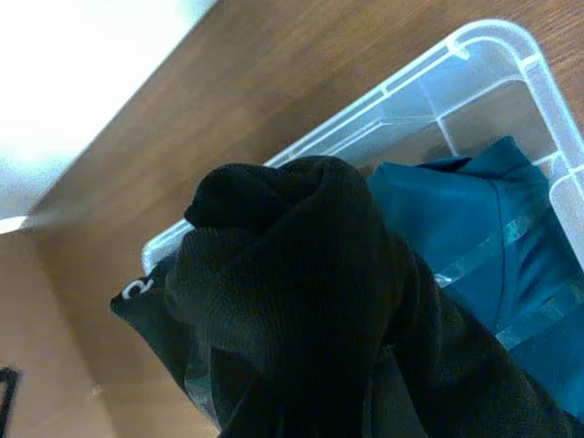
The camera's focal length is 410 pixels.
Guess how far the surface at <173, 103> is from the lens. No need to be exact.
About 0.56 metres.
Guess how far the surface at <510, 116> is from the lens. No need to be exact.
About 0.32 metres.
Guess how far the surface at <467, 69> is from the lens. No need to be exact.
About 0.27 metres.
Guess how far the surface at <107, 252> is from the lens. No need to be exact.
About 0.76 metres.
Guess how far the surface at <33, 388> is from the lens. No need to be exact.
About 0.88 metres.
Guess how far the surface at <566, 254> is from the lens. No need to be exact.
About 0.27 metres.
